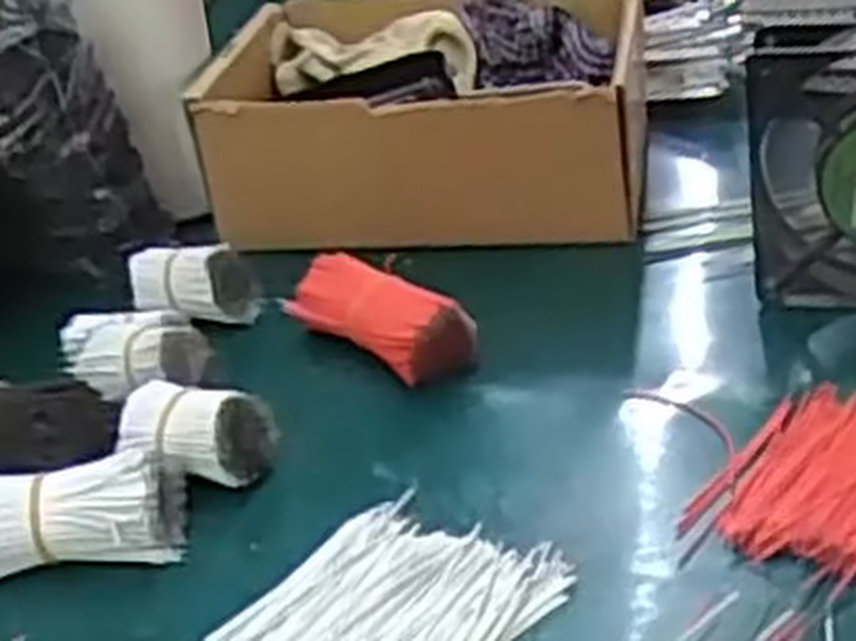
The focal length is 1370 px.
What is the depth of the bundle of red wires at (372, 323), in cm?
58.6
